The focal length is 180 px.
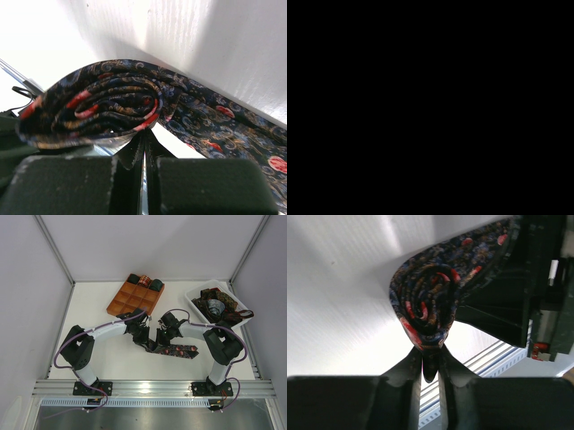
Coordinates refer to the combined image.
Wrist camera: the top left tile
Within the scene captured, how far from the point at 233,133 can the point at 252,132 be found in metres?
0.01

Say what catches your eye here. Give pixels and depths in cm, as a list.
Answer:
- flattened coil [103,106]: 14.1 cm

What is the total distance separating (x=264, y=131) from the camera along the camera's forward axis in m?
0.11

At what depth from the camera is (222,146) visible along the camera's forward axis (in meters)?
0.13

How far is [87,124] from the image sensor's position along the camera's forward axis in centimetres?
13.4

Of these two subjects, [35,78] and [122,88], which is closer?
[122,88]

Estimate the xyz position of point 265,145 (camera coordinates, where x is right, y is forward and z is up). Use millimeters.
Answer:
(81, 114, -24)

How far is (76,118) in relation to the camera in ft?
0.44

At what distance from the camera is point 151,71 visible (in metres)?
0.13

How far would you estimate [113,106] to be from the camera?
0.14m

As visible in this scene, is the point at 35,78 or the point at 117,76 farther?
the point at 35,78

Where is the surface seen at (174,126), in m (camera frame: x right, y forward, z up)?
(0.025, 0.145, -0.015)

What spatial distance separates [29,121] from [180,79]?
0.11 metres

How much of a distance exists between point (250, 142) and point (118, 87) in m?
0.11

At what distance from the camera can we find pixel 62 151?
13.8 centimetres

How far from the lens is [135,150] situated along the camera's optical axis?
0.10 m
